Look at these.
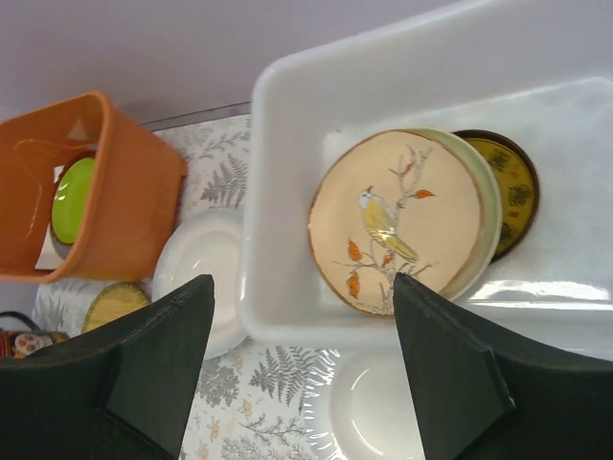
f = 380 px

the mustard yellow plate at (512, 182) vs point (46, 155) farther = point (46, 155)
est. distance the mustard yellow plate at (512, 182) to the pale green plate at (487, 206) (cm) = 5
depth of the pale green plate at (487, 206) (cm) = 35
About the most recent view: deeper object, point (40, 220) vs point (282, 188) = point (40, 220)
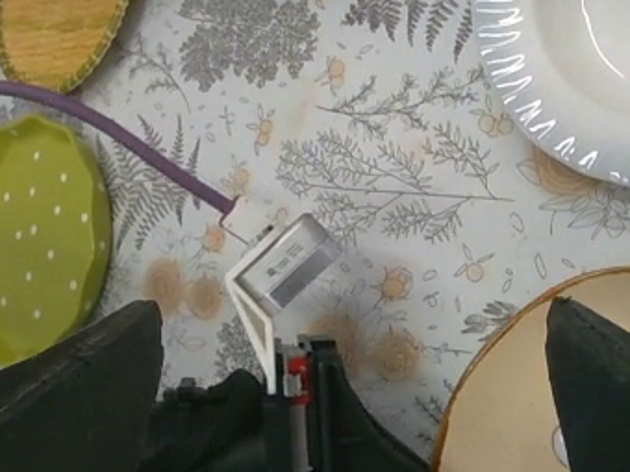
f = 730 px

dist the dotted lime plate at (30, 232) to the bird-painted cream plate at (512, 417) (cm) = 42
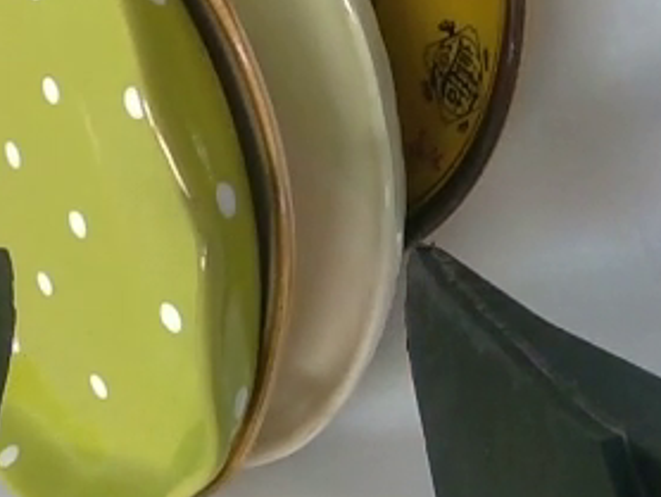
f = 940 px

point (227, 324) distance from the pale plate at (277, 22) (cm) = 6
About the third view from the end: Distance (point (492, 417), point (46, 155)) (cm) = 89
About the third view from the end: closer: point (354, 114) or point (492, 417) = point (492, 417)
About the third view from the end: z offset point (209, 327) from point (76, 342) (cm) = 6
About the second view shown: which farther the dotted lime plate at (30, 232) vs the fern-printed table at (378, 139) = dotted lime plate
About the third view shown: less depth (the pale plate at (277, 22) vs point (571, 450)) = point (571, 450)
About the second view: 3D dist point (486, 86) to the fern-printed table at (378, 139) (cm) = 7
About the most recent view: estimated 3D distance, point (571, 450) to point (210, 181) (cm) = 11
